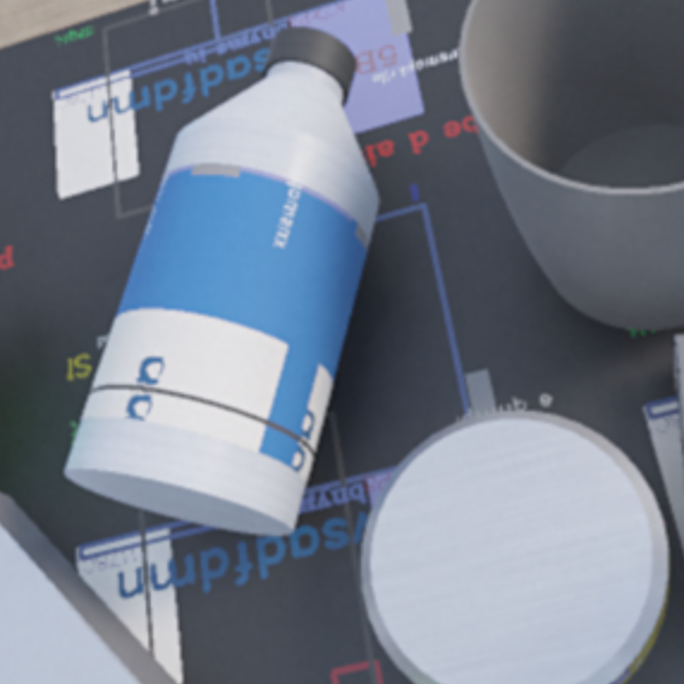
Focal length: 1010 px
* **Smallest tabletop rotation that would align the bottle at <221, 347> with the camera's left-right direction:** 75 degrees
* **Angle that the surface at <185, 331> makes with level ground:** 8 degrees
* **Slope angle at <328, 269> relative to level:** 70 degrees
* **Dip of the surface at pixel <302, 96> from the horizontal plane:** 43 degrees
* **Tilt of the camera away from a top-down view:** 29 degrees
